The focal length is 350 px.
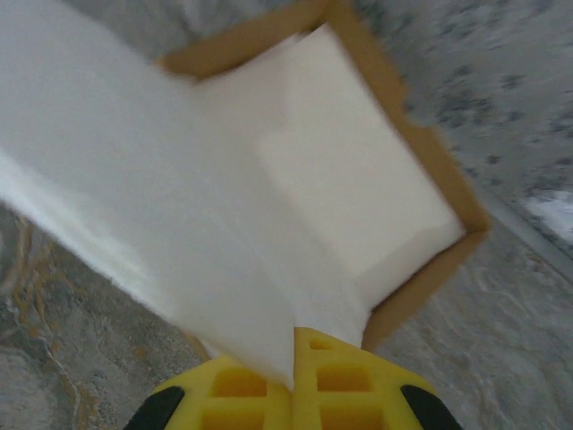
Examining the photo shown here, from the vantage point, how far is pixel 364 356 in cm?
7.5

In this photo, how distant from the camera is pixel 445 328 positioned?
0.968ft

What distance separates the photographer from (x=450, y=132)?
327 millimetres

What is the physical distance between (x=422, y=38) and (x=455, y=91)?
54mm

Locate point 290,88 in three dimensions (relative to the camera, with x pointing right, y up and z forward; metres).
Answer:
(0.002, 0.096, 0.263)

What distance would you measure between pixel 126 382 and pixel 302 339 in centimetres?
18.8

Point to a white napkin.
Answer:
(179, 224)

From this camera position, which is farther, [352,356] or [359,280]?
[359,280]

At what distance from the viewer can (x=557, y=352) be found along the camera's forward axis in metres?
0.326

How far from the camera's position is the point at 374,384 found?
64 mm

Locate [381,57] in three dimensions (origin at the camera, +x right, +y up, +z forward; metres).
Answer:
(0.070, 0.117, 0.258)

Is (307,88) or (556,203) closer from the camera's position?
(307,88)

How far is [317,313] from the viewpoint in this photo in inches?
8.75

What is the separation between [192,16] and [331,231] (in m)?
0.204

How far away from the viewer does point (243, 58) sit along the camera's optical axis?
0.254 meters

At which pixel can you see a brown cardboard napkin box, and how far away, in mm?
[448,255], 266 mm

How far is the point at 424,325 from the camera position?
0.289 m

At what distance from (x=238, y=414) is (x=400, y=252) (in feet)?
0.742

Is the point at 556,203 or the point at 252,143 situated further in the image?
the point at 556,203
